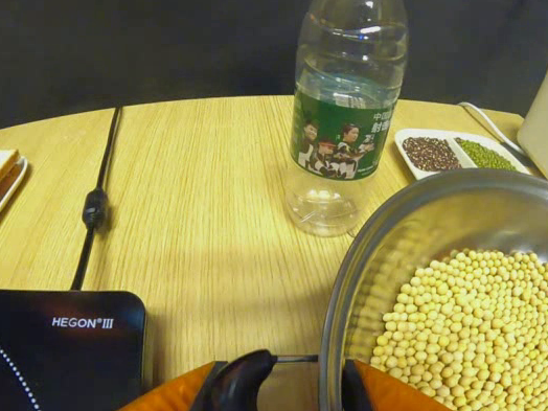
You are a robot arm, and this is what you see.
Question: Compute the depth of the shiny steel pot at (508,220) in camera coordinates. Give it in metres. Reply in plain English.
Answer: Estimated at 0.19 m.

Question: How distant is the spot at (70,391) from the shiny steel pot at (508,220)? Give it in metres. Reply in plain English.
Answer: That's roughly 0.28 m.

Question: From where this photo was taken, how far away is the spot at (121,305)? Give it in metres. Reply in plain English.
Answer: I'd say 0.15 m.

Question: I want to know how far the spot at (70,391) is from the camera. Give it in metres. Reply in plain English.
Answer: Estimated at 0.11 m.

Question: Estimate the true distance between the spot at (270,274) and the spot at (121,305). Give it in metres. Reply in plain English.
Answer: Best guess: 0.10 m.

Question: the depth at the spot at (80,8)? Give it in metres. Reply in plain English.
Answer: Close to 0.29 m.

